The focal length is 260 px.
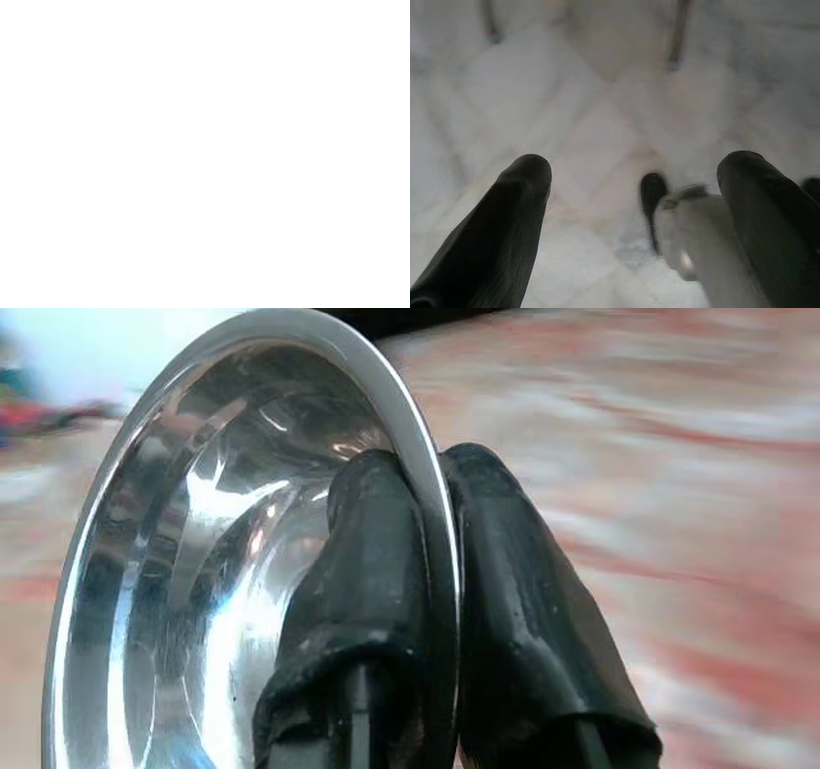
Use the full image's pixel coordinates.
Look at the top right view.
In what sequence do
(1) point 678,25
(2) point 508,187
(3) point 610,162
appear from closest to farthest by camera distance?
(2) point 508,187 → (1) point 678,25 → (3) point 610,162

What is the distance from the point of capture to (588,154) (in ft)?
1.979

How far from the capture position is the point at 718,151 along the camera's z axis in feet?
1.918

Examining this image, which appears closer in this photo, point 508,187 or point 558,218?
point 508,187

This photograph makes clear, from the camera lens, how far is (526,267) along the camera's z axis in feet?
0.247

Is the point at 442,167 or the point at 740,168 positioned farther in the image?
the point at 442,167

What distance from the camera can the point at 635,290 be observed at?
0.606m

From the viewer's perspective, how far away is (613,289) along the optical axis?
60.8 cm

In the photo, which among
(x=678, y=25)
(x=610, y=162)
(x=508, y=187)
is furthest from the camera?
(x=610, y=162)

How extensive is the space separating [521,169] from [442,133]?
66.4 centimetres

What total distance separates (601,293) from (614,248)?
4.34 inches

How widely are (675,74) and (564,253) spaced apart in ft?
1.597

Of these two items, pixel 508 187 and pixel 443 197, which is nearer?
pixel 508 187

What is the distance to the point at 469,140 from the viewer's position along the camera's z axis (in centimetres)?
61.7

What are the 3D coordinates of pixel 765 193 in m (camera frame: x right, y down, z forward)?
(0.041, 0.011, 0.073)

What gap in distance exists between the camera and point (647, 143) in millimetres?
594

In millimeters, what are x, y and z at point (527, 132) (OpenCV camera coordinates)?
(-212, -51, 611)

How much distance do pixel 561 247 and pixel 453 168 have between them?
31.7 centimetres

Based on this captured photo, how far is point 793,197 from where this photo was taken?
68mm

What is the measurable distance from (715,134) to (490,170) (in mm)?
525

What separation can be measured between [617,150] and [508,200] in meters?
0.531

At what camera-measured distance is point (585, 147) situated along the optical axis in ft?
1.979

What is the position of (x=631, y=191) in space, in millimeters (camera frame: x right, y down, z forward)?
(31, 86, 597)
